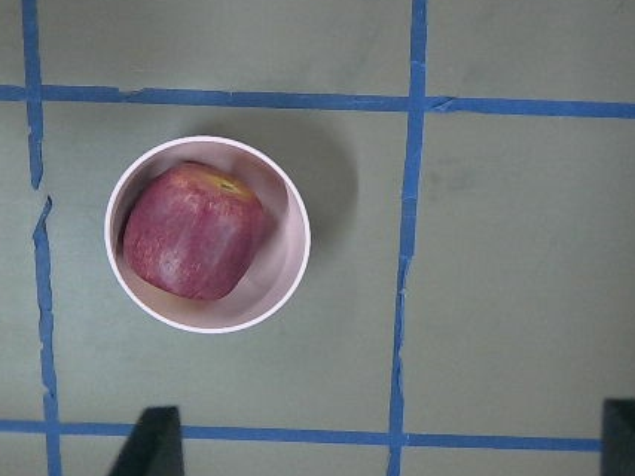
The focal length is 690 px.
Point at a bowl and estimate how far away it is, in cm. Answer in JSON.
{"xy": [271, 278], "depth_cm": 44.0}
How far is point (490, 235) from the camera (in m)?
0.45
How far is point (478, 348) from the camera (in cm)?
47.1
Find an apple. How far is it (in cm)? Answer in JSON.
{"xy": [192, 235], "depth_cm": 39.7}
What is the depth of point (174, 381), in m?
0.48
